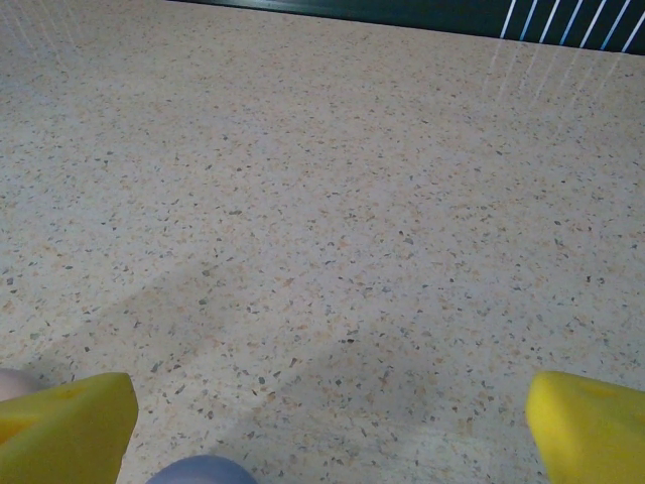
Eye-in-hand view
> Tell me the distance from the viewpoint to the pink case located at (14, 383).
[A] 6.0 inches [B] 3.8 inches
A
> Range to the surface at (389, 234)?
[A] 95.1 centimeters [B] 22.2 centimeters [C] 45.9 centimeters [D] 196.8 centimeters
B
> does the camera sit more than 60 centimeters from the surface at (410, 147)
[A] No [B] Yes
A
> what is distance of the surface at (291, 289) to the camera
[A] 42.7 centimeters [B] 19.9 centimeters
B
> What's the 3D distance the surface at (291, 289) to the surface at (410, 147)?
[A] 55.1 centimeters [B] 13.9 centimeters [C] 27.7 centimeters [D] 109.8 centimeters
B
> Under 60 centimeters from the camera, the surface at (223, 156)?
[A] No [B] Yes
B
